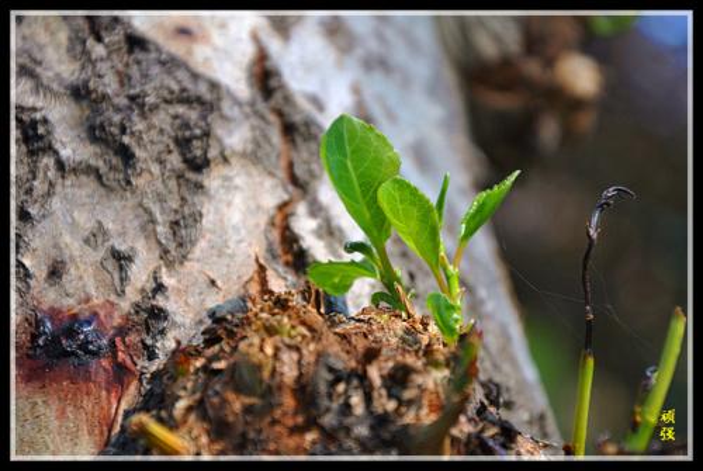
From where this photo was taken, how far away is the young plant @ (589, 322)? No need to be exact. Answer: Maybe 0.23 m.
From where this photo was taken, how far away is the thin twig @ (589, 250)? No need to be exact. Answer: Maybe 0.23 m.
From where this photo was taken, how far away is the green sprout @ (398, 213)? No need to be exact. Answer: Maybe 0.24 m.
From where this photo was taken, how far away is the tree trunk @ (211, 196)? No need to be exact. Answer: Maybe 0.30 m.
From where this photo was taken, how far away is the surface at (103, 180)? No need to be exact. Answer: Maybe 0.30 m.
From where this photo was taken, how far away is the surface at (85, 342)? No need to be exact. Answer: Maybe 0.27 m.
